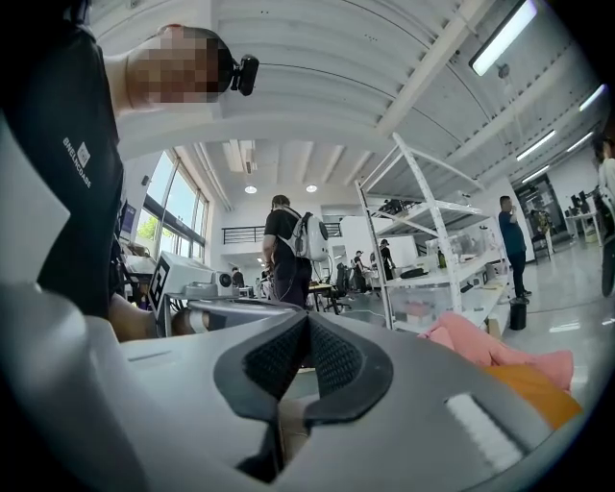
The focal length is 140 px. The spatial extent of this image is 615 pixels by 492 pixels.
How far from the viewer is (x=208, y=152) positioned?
3616 mm

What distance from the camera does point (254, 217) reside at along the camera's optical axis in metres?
6.377

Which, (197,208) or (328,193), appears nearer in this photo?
(197,208)

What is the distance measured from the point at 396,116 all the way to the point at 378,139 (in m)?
0.372

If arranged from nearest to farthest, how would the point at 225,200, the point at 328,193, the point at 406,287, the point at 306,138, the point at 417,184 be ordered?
the point at 406,287
the point at 417,184
the point at 306,138
the point at 225,200
the point at 328,193

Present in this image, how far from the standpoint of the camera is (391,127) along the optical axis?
1.373 meters

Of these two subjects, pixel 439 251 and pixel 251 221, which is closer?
pixel 439 251

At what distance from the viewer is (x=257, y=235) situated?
6.257m

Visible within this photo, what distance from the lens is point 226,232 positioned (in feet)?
19.782

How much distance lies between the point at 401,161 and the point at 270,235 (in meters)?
1.192

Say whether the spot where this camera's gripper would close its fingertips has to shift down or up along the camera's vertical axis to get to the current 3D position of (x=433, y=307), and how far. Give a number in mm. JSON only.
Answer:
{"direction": "down", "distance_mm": 413}

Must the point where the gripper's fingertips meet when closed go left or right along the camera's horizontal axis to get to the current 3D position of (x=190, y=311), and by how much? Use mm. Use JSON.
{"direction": "left", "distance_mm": 113}

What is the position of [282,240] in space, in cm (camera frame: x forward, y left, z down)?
(122.7, 20.3, 1.4)

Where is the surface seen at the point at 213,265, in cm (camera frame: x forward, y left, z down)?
(490.2, 351.4, 100.9)

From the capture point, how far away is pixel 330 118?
138.6 centimetres

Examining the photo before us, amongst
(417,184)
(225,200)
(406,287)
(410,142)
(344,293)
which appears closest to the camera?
(406,287)

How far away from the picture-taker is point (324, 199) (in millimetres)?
6796

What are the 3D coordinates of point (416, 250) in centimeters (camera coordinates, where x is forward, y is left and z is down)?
(333.4, -293.5, 30.1)

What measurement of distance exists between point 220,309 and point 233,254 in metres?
6.562

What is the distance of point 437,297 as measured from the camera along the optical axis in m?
0.693

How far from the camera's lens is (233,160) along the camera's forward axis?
14.345 ft

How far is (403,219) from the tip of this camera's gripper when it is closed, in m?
1.029

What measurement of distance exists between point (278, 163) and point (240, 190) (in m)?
2.292

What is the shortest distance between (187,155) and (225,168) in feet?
5.050

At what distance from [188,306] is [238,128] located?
5.687 ft

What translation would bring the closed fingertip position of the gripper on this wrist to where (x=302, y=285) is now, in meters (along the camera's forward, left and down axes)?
(1.137, 0.033, 0.360)

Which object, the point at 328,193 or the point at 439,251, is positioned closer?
the point at 439,251
